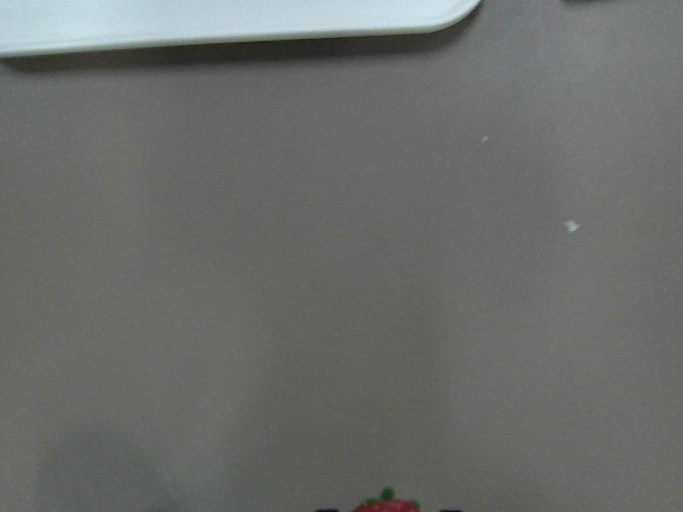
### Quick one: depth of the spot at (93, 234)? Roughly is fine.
approximately 287 millimetres

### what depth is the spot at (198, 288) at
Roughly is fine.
approximately 277 millimetres

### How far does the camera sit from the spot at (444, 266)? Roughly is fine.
approximately 257 millimetres

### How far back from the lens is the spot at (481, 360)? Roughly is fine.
approximately 253 millimetres

